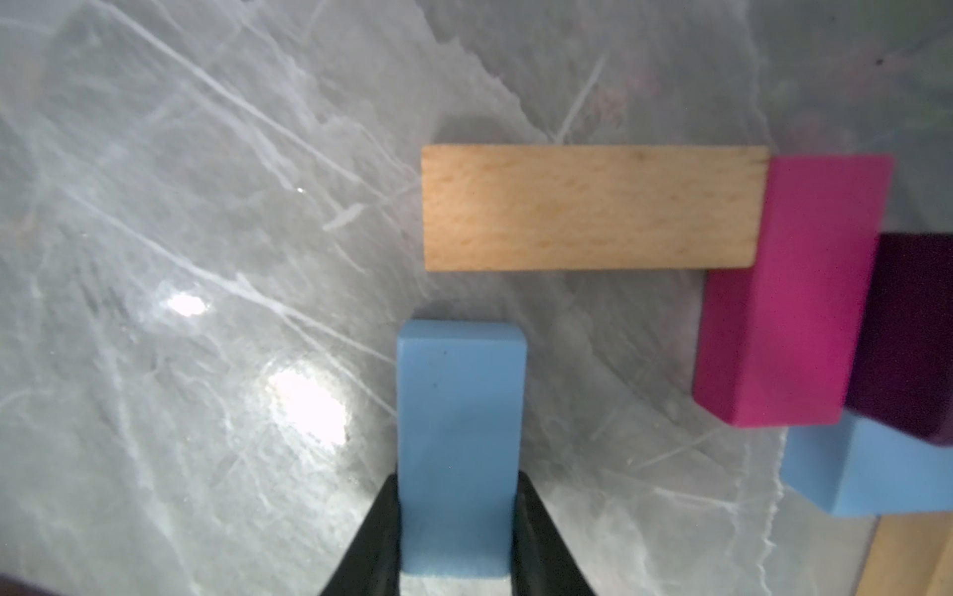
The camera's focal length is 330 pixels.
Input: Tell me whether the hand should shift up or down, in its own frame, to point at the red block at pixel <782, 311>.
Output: Up
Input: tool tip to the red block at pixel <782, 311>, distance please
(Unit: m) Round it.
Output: 0.09 metres
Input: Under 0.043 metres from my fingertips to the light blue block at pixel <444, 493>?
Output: Yes
